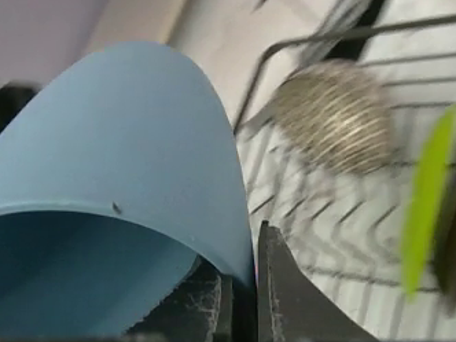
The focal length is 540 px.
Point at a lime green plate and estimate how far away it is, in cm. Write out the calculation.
Pixel: (430, 176)
Endpoints: (406, 292), (445, 109)
Apparent span = √((445 - 406)² + (292 - 109)²) = 187 px
Physical span ≈ 12.5 cm
Depth = focal length · physical span / apparent span = 540 · 12.5 / 187 = 36.1 cm
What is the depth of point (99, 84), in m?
0.145
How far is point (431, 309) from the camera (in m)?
0.432
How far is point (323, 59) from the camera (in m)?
0.632
